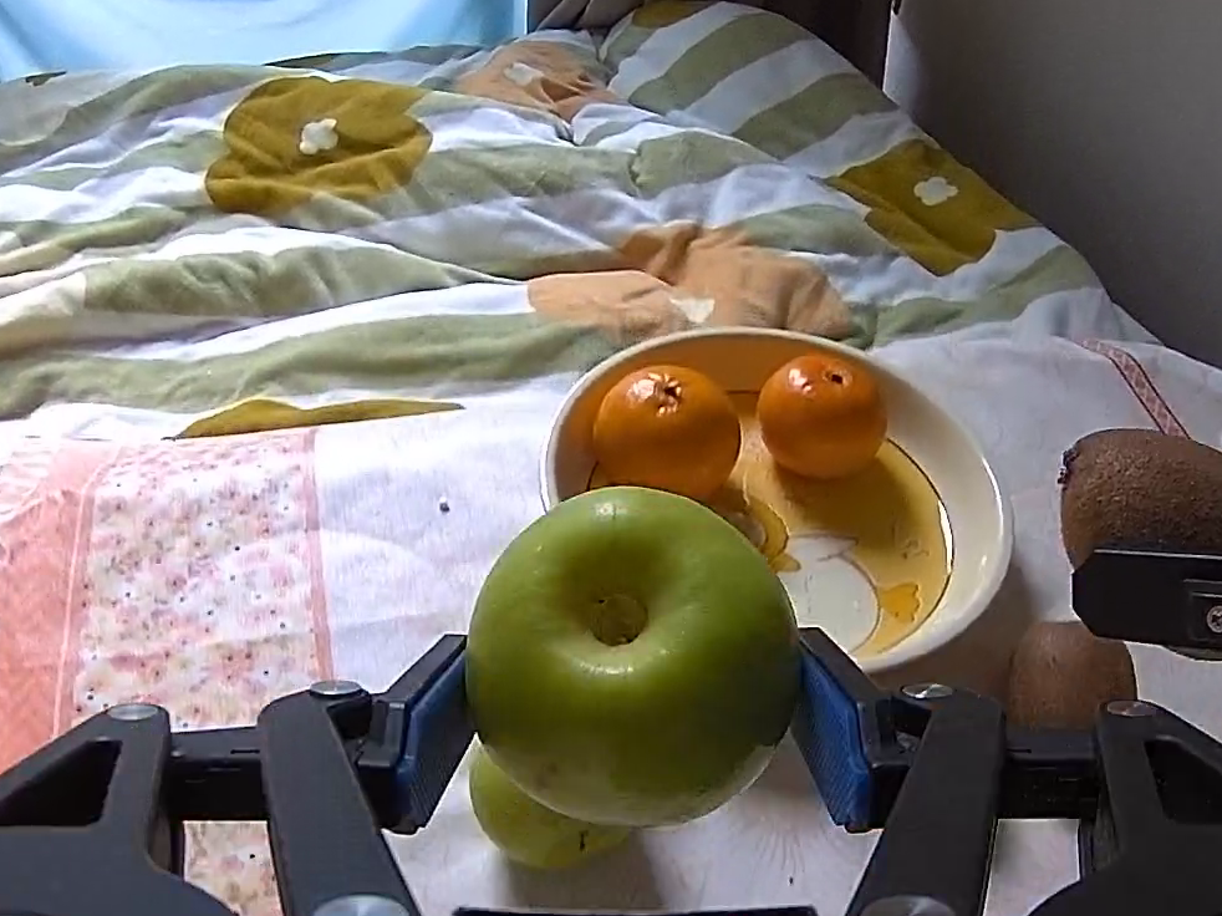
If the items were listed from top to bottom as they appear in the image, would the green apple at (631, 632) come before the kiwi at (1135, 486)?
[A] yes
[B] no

[B] no

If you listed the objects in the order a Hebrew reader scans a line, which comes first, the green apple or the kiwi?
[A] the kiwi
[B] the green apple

[A] the kiwi

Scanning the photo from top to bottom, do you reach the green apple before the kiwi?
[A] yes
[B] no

[B] no

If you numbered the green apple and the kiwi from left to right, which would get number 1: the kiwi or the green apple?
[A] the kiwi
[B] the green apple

[B] the green apple

